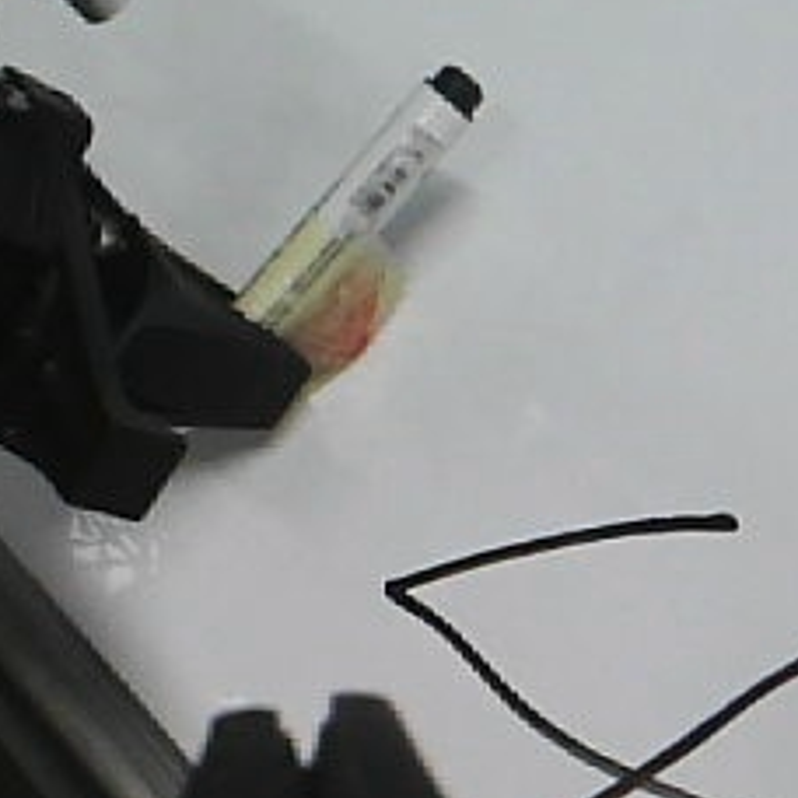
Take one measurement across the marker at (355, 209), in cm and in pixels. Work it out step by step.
Physical size ≈ 8.0 cm
Edges: (261, 323), (467, 76)
Size in pixels = √((467 − 261)² + (323 − 76)²) = 322 px
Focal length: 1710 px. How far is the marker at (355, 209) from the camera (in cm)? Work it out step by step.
Distance from the camera = focal length × physical size ÷ size in pixels = 1710 × 8.0 ÷ 322 = 42.5 cm
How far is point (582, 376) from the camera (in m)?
0.409
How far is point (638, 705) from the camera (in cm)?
37.5
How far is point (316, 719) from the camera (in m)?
0.404
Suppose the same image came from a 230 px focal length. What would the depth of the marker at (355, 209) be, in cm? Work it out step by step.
Distance from the camera = focal length × physical size ÷ size in pixels = 230 × 8.0 ÷ 322 = 5.7 cm
